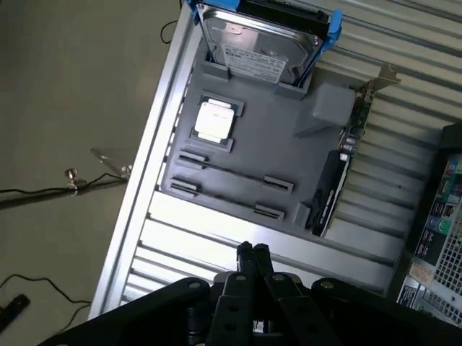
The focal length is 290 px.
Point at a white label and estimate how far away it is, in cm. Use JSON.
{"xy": [247, 63], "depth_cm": 28.8}
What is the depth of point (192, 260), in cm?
37.9
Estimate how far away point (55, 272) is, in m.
1.279
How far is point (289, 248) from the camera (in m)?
0.369
